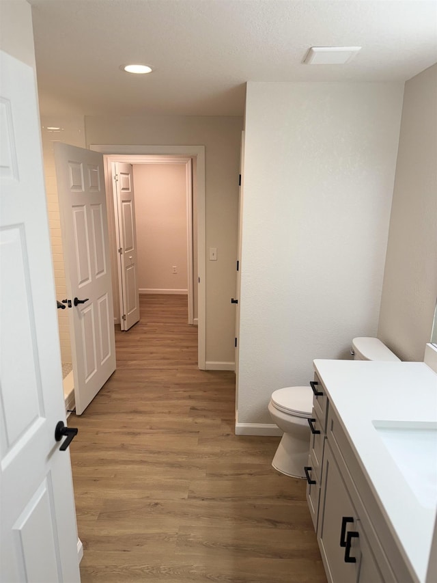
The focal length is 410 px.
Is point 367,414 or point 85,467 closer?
point 367,414

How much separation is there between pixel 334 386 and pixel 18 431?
1249 millimetres

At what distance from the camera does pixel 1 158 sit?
104cm

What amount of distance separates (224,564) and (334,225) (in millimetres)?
2005

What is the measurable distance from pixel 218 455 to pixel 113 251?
3.15m

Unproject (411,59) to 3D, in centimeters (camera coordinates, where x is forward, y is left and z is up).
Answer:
(200, -94, 113)

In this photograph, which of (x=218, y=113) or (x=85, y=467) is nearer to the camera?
(x=85, y=467)

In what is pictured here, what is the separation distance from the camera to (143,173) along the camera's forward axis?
6641mm

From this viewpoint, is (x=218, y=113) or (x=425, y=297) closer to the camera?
(x=425, y=297)

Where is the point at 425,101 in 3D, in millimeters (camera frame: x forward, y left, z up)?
(2166, -1090, 1002)

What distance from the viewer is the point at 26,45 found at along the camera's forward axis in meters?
1.45

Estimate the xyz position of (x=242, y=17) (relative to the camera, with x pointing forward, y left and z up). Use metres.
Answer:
(1.52, -0.09, 1.02)

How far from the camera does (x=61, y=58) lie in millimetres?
2012

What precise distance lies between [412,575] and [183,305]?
5564 millimetres

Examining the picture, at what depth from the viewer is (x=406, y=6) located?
55.9 inches

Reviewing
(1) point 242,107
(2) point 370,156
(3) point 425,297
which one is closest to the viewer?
(3) point 425,297

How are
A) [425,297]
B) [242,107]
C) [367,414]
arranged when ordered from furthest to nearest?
[242,107], [425,297], [367,414]

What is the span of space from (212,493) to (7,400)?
5.67 ft

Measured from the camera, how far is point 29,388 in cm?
120

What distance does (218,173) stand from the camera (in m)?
3.68

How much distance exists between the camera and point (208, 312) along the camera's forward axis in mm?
3969

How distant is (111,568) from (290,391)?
139cm

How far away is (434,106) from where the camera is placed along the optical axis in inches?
81.4
